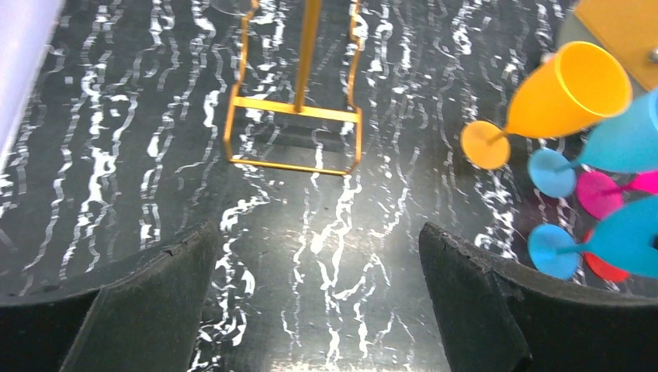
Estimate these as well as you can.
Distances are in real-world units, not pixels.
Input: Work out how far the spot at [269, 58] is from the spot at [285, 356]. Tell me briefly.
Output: I get 37.4 centimetres.
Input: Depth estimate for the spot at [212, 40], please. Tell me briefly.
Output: I'd say 44.9 centimetres.
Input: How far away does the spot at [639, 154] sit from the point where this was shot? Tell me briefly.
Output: I'd say 34.3 centimetres.
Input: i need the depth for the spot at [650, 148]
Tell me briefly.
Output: Roughly 33.1 centimetres.
